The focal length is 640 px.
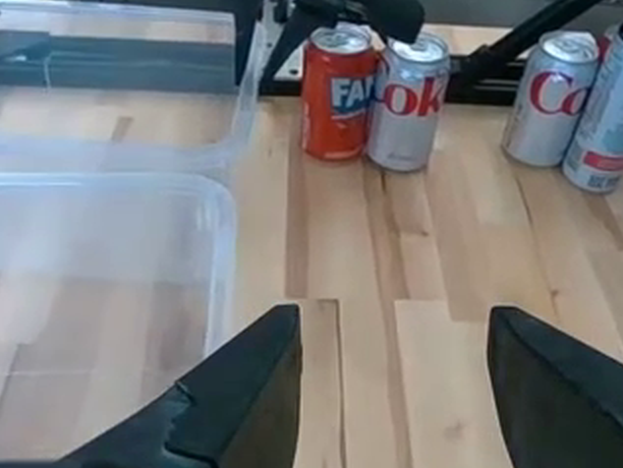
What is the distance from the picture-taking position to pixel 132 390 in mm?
445

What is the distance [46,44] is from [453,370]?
497 mm

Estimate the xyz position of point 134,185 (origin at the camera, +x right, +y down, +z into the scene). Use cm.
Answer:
(-10.4, -2.9, 37.9)

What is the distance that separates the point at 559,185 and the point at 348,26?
25.7 cm

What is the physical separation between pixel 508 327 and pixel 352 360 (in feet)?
1.246

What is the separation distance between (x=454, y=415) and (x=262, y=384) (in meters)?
0.395

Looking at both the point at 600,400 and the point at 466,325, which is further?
the point at 466,325

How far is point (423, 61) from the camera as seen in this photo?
54.1 centimetres

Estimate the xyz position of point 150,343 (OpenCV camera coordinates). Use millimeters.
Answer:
(-117, 79, 472)

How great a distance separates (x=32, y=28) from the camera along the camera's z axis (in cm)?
58.7

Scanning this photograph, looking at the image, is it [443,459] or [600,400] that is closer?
[600,400]

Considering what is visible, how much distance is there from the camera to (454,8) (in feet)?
7.709

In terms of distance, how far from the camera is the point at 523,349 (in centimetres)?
8.7

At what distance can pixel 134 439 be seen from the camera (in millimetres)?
63

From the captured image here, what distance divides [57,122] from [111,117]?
0.051 m

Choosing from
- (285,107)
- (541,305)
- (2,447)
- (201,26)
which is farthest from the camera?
(285,107)

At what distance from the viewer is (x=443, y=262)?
539mm

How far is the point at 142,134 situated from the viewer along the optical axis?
0.639 meters

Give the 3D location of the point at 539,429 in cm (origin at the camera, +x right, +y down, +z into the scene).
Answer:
(3.1, 2.6, 8.4)

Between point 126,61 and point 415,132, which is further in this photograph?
point 126,61

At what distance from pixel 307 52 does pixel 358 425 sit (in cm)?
31.9

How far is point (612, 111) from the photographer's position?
55.5 cm

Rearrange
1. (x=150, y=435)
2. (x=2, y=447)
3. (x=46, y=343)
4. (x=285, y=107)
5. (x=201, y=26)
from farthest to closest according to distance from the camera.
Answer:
(x=285, y=107), (x=201, y=26), (x=46, y=343), (x=2, y=447), (x=150, y=435)
